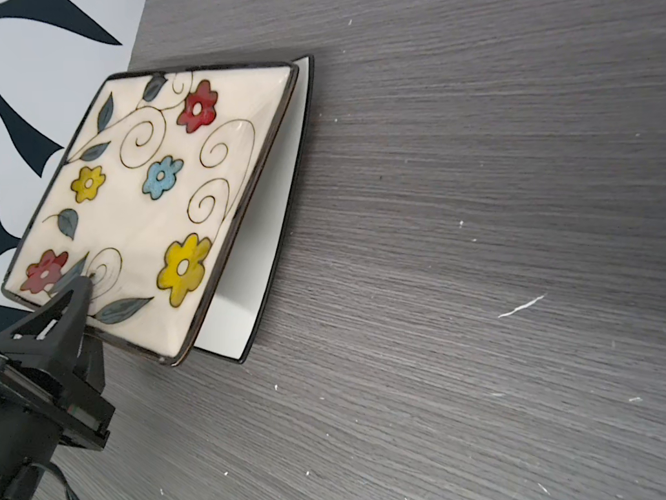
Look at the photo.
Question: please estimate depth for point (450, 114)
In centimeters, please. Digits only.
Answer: 30.1

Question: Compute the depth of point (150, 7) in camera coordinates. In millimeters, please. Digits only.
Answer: 488

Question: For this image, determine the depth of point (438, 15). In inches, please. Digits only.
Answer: 12.8

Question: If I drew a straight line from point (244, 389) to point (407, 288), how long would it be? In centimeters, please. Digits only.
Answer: 13.6

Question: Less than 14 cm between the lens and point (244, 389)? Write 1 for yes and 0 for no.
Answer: 0

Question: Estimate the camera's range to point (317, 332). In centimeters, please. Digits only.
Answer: 29.7

